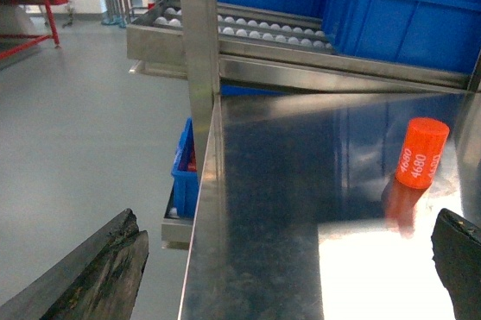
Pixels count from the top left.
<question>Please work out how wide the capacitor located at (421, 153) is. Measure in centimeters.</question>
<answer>4.6 cm</answer>
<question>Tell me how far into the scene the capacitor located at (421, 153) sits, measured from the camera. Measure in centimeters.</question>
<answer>42.8 cm</answer>
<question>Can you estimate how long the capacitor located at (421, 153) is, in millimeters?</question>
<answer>94 mm</answer>
